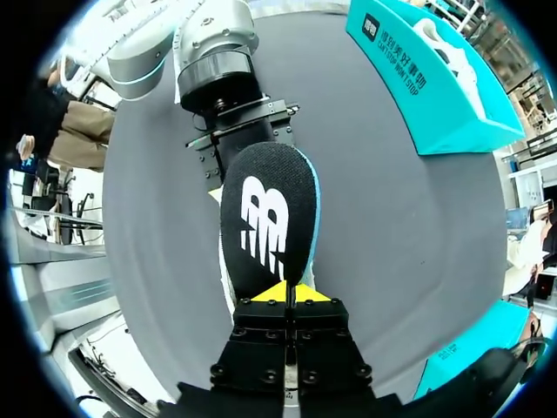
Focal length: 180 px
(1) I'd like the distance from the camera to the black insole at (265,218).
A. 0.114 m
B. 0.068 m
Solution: A.
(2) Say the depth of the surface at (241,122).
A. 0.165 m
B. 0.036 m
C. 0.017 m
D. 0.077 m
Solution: A.
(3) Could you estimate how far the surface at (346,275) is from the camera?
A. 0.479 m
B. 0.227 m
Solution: B.
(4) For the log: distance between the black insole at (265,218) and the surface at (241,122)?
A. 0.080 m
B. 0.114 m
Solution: B.
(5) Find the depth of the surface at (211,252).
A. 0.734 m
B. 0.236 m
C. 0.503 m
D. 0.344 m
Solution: B.
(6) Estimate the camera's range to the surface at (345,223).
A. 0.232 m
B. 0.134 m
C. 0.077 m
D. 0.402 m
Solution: A.
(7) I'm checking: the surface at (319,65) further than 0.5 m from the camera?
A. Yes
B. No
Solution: B.
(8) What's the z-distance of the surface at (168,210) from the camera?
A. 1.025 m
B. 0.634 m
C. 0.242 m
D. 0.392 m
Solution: C.
